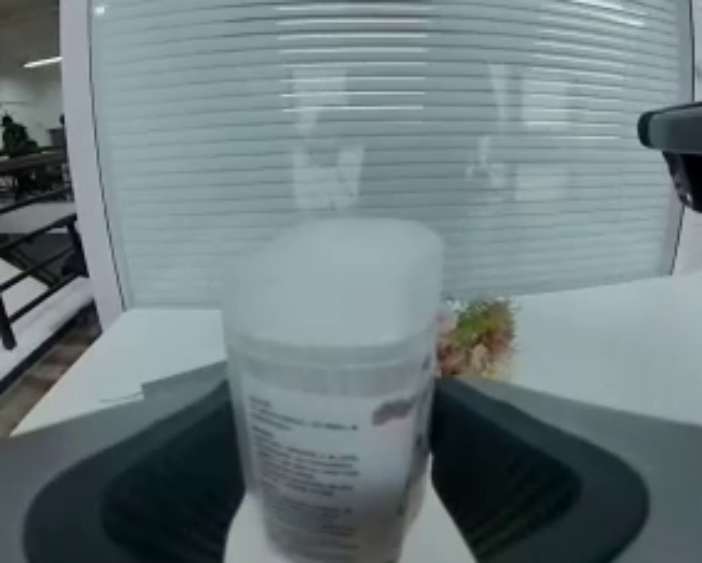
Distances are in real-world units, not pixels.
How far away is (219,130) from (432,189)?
350 millimetres

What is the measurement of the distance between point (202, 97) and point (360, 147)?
255mm

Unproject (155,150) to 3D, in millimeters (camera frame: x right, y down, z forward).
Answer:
(-303, -194, 509)

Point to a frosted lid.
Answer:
(338, 271)

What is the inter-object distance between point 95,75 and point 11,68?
15.534 ft

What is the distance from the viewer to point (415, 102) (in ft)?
1.73

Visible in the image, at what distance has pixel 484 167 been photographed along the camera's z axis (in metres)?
0.58

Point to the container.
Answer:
(333, 410)

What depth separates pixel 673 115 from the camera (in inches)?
7.07

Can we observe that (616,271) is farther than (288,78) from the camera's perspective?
Yes

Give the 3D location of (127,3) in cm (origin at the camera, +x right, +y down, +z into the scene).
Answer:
(-34.1, -40.4, 41.1)

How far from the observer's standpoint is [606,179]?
606mm

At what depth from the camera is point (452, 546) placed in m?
0.28

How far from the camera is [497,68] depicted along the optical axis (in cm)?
51.5

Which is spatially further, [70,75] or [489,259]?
[489,259]

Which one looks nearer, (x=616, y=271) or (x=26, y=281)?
(x=616, y=271)

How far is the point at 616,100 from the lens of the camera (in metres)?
0.55

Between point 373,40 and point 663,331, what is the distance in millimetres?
653

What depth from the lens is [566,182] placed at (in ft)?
1.98
